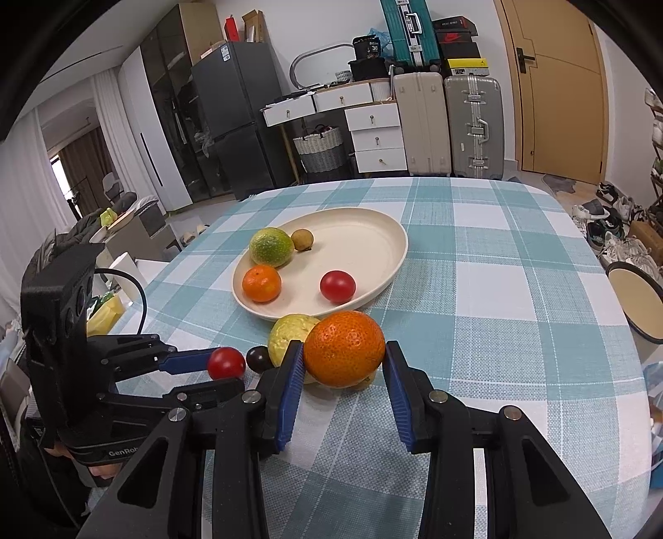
(1) Which side of the orange @ (344, 348) is the inner side, facing the red fruit @ (226, 362), in the image, right or left?
Solution: Left.
(2) Suppose a lens blur is added that grows stronger with distance from the camera. Which of the red fruit @ (226, 362) or the small brown rough-skinned fruit @ (302, 238) would be less blurred?
Solution: The red fruit.
(3) Pulling the red fruit @ (226, 362) toward the side edge of the photo it's farthest from: left or right?
Solution: Right.
(4) If y grows downward from the top of the photo, does the small brown rough-skinned fruit @ (302, 238) have a bigger y than the red fruit @ (226, 362)?
Solution: No.
